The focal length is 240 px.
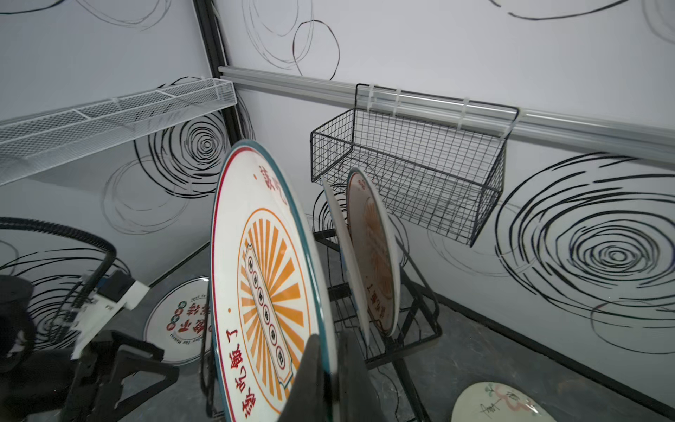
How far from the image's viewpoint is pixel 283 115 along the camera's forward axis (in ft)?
2.102

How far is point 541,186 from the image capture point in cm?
39.7

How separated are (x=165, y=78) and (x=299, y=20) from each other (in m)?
0.341

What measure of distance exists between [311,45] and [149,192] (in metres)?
0.520

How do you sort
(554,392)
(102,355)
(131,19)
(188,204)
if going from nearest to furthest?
1. (102,355)
2. (554,392)
3. (131,19)
4. (188,204)

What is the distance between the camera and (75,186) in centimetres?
48.4

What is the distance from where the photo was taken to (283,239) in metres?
0.138

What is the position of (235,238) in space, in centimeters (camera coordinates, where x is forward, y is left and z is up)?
(19.1, 7.6, -2.2)

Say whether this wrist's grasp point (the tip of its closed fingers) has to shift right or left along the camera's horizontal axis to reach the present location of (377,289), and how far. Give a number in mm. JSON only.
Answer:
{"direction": "right", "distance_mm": 56}

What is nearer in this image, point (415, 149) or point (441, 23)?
point (441, 23)

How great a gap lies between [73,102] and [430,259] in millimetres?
811

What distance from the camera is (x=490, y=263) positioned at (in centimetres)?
51.2

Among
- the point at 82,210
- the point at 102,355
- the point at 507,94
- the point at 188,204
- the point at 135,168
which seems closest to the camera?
the point at 102,355

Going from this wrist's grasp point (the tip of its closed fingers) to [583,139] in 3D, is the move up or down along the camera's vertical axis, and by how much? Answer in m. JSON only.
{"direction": "up", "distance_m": 0.138}

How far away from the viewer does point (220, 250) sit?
20.6cm

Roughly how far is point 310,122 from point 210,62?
31.1 cm

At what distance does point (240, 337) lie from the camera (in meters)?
0.192

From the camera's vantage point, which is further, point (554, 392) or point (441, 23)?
point (554, 392)

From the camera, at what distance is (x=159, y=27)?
0.518 m

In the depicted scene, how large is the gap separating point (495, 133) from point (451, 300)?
416 mm

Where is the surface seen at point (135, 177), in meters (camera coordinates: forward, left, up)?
(0.568, 0.466, 0.073)

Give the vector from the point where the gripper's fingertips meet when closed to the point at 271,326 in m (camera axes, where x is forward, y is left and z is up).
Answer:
(0.061, 0.037, -0.021)

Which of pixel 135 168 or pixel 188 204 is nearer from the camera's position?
pixel 135 168

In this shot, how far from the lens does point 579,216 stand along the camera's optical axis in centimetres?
38.7

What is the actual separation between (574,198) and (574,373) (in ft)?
1.131

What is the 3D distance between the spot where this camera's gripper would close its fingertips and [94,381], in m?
0.327

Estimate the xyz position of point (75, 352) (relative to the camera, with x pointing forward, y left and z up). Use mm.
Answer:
(268, 289, -151)
